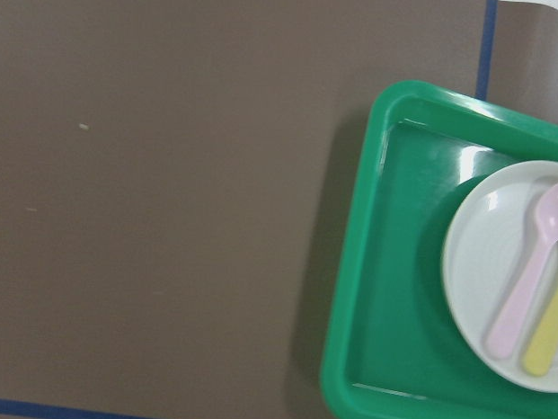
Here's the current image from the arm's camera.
How far away from the viewer does the plate located at (480, 262) sit? Tell me briefly.
Roughly 326 millimetres from the viewpoint.
Give me the depth of the tray located at (390, 289). Tell me briefly.
That's 326 millimetres.
Could you work out the distance between the plate located at (480, 262) and the tray located at (390, 289)? Tell me briefly.
approx 74 millimetres
Point (56, 329) closer than 700 millimetres to the lens? Answer yes or no.
yes
What's the 3D distance point (399, 197) to point (117, 224)? Tell me briefly.
It's about 206 millimetres.
In the actual world, point (8, 76) is how far from point (203, 321)? Tell me briefly.
The distance is about 213 millimetres.
Estimate how far from the lens point (203, 321) is. Tell me briefly.
It's roughly 316 millimetres from the lens.
